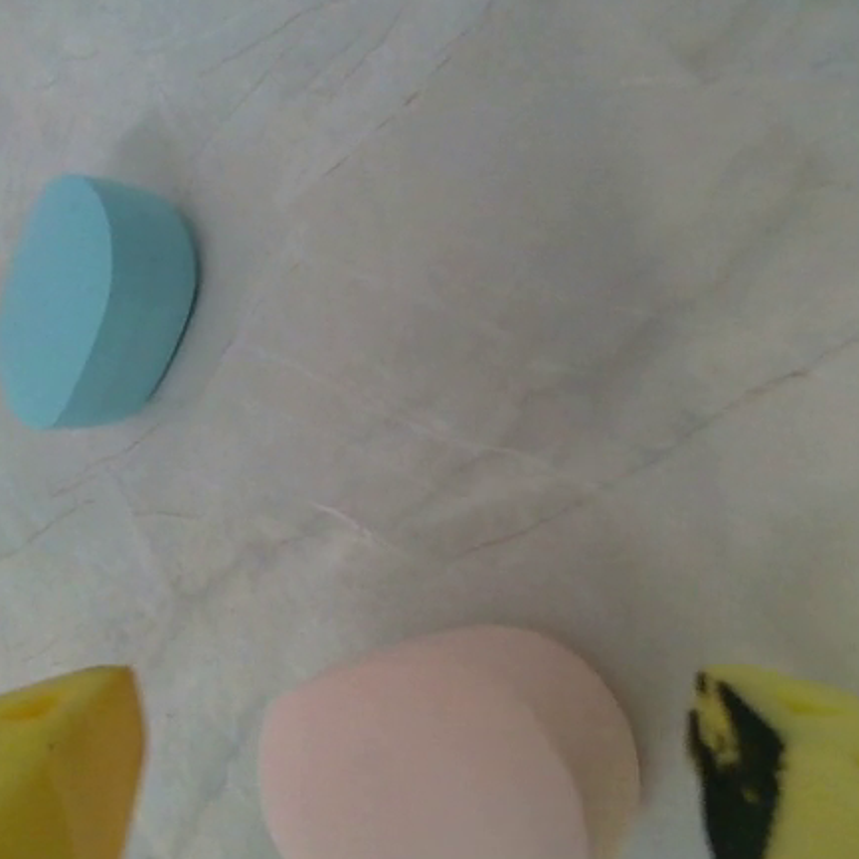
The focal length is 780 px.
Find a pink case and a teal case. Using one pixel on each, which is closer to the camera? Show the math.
Pink case: pixel (452, 728), depth ≈ 10.3 cm
Teal case: pixel (94, 299), depth ≈ 15.8 cm
Depths: 10.3 < 15.8
Answer: pink case
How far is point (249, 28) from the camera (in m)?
0.163
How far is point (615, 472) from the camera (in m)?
0.115
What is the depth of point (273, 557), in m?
0.162
